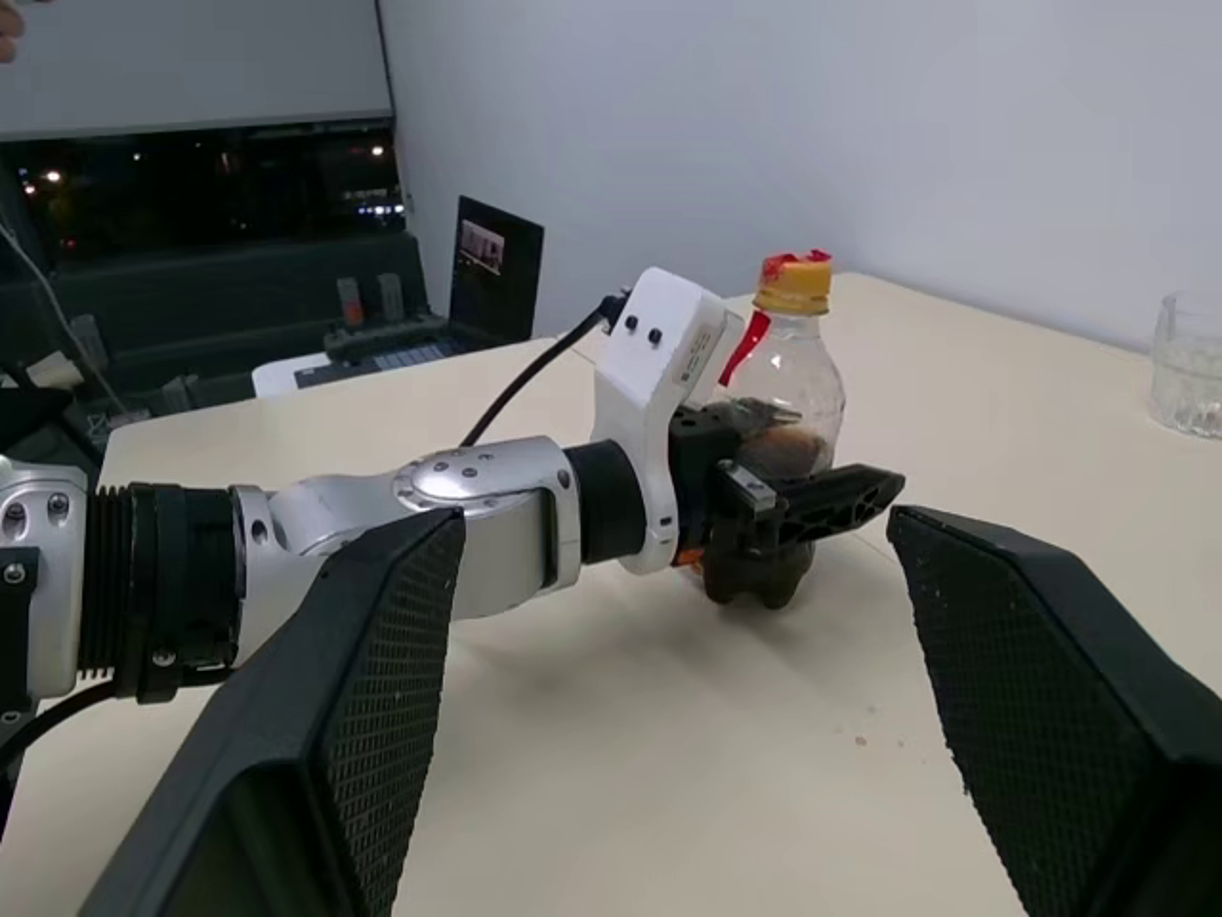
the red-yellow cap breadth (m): 0.029
